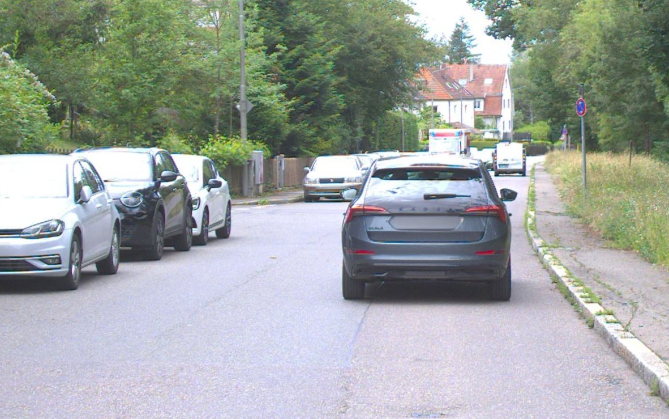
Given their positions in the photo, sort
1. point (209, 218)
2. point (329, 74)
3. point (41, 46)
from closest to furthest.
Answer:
point (209, 218) → point (41, 46) → point (329, 74)

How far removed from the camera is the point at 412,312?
59.8ft

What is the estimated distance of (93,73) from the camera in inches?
1448

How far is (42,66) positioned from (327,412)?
24955 mm

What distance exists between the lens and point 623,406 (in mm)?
11657

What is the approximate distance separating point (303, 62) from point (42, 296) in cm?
5402

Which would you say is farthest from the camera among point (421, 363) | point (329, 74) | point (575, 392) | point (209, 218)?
point (329, 74)

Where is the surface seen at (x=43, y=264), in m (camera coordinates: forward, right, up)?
(20.15, -3.00, -0.56)

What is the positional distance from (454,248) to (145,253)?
375 inches

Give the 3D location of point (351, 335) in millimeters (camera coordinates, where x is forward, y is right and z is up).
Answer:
(15810, 143, -1022)

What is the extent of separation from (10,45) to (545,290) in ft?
45.6

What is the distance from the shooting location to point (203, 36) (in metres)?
53.9

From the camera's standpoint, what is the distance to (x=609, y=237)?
32371mm

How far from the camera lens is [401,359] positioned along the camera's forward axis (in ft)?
46.3

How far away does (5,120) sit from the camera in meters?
29.3

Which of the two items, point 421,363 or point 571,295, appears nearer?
point 421,363

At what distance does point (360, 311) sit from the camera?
18288mm

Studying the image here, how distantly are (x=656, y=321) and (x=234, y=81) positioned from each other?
49.0 meters

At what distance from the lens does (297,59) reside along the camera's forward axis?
238 ft

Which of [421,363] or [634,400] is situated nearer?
[634,400]

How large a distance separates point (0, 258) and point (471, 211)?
511 cm

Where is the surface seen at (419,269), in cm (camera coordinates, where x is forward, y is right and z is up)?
(1850, 81, -56)

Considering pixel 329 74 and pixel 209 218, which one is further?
pixel 329 74
